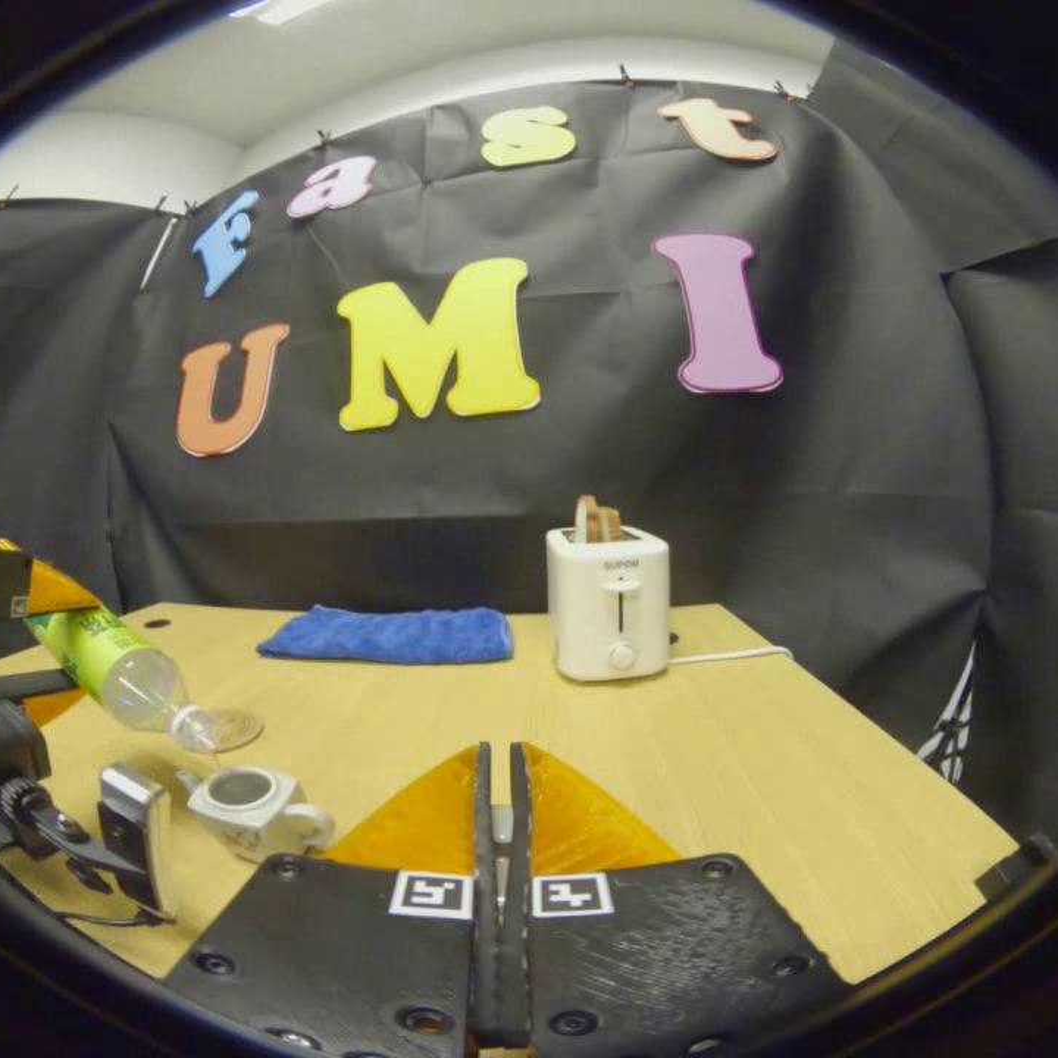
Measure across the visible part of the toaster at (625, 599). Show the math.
Physical span ≈ 12.9 cm
Endpoints: (548, 599), (669, 599)
Apparent span = 669 − 548 = 121 px
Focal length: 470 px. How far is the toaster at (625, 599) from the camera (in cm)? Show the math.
Distance from the camera = focal length × physical span ÷ apparent span = 470 × 12.9 ÷ 121 = 50.1 cm
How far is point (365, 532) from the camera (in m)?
0.77
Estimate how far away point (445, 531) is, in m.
0.74
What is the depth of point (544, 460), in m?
0.70
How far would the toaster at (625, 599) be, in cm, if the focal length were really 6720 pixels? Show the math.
Distance from the camera = focal length × physical span ÷ apparent span = 6720 × 12.9 ÷ 121 = 716.4 cm
